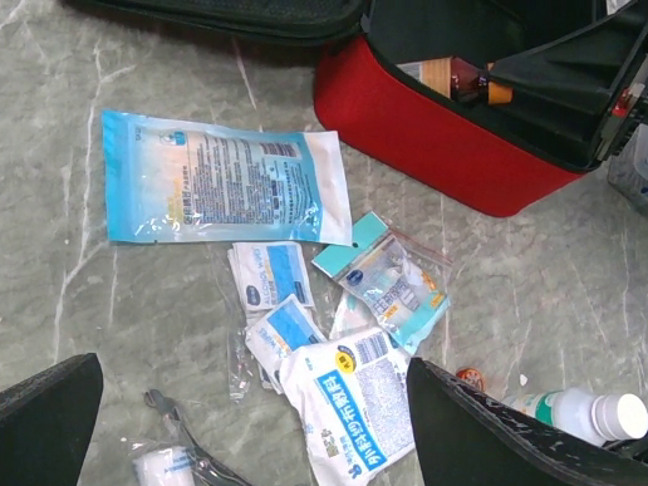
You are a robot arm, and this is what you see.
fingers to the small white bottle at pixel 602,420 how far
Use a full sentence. The gap from the gripper tips to the small white bottle at pixel 602,420 is around 30.5 centimeters.
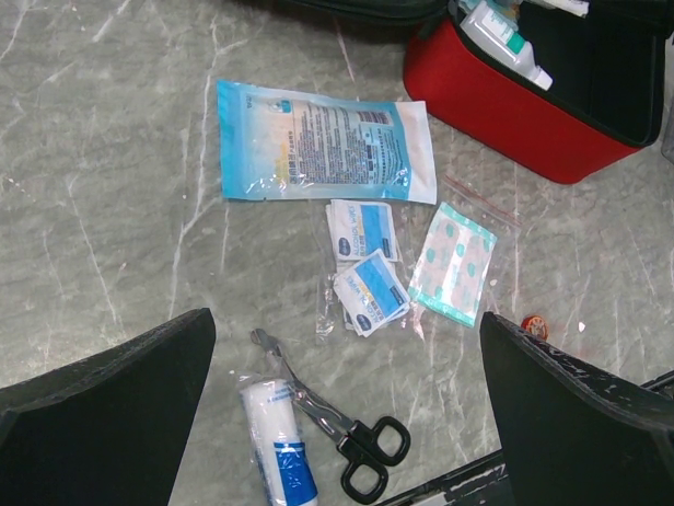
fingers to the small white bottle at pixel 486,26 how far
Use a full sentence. The gap from the gripper tips to the small white bottle at pixel 486,26 is around 36.9 centimeters.
